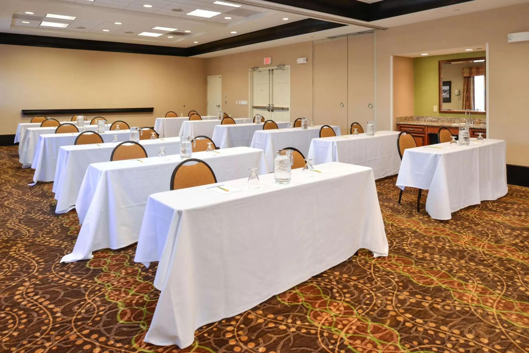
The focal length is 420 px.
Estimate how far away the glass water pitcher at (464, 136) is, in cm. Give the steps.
Edge pixels: (464, 125), (464, 145)
Real span: about 26.6 cm
Span in the image = 145 - 125 = 20 px
Depth = focal length * real span / span in the image = 420 * 26.6 / 20 = 558.6 cm
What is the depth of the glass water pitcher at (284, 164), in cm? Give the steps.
Edge pixels: (284, 149), (282, 184)
Real span: about 26.5 cm
Span in the image = sqrt((284 - 282)^2 + (184 - 149)^2) = 35 px
Depth = focal length * real span / span in the image = 420 * 26.5 / 35 = 318.0 cm
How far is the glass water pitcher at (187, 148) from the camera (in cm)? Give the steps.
Edge pixels: (186, 136), (185, 158)
Real span: about 24.8 cm
Span in the image = sqrt((186 - 185)^2 + (158 - 136)^2) = 22 px
Depth = focal length * real span / span in the image = 420 * 24.8 / 22 = 473.5 cm
